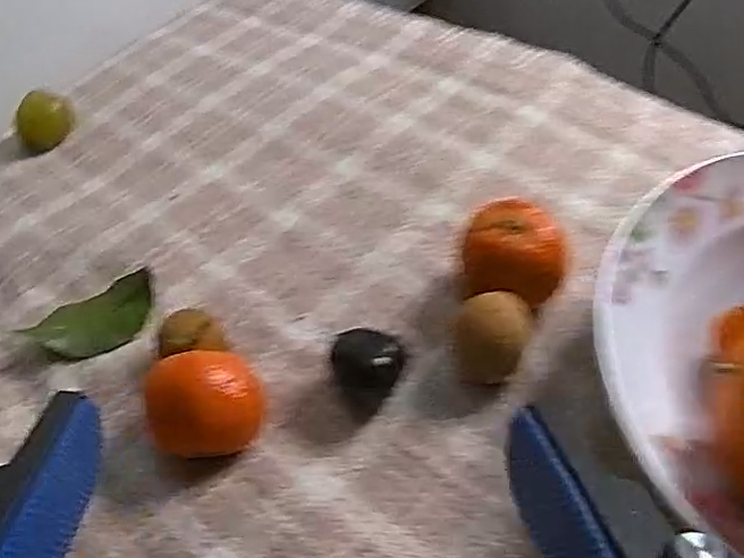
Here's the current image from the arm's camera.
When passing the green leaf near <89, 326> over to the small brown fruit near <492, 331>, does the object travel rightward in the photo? yes
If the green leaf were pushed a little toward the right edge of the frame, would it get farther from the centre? no
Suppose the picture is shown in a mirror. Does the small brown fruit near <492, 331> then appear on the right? no
